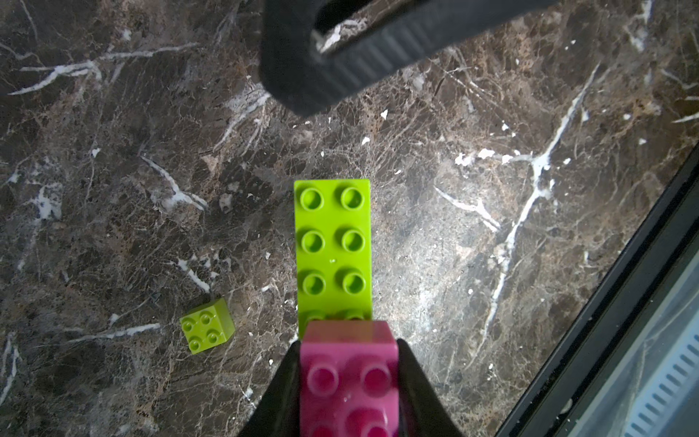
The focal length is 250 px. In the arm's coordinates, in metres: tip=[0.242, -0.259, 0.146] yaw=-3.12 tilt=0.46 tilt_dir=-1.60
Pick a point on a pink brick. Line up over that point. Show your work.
Pink brick: at (348, 349)
Going straight down, the gripper lands at: (343, 350)
Gap right in the image ~ 0.001 m
Gap up in the image ~ 0.012 m
Image right, in the arm's axes = (cos(yaw), sin(yaw)) = (cos(-3.12), sin(-3.12)) = (-1.000, -0.022)
Image up, in the arm's axes = (-sin(yaw), cos(yaw)) = (0.022, -1.000)
Move = gap right * image right + gap up * image up = 0.001 * (-1.000, -0.022) + 0.012 * (0.022, -1.000) = (-0.001, -0.012) m
Goal = tip + move = (0.242, -0.259) + (-0.001, -0.012) = (0.241, -0.271) m
Distance to move = sqrt((-0.001)**2 + (-0.012)**2) = 0.012 m
Lined up before moving (within 0.02 m)? 0.012 < 0.02, so yes
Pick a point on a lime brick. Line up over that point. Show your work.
Lime brick: at (207, 325)
Going straight down, the gripper lands at: (343, 350)
Gap right in the image ~ -0.111 m
Gap up in the image ~ -0.039 m, after correcting for the viewing angle (in raw pixels, the point is above the landing spot)
Image right, in the arm's axes = (cos(yaw), sin(yaw)) = (cos(-3.12), sin(-3.12)) = (-1.000, -0.022)
Image up, in the arm's axes = (-sin(yaw), cos(yaw)) = (0.022, -1.000)
Move = gap right * image right + gap up * image up = -0.111 * (-1.000, -0.022) + (-0.039) * (0.022, -1.000) = (0.110, 0.041) m
Goal = tip + move = (0.242, -0.259) + (0.110, 0.041) = (0.352, -0.218) m
Distance to move = sqrt(0.110**2 + 0.041**2) = 0.117 m
Lined up before moving (within 0.02 m)? 0.117 >= 0.02, so no
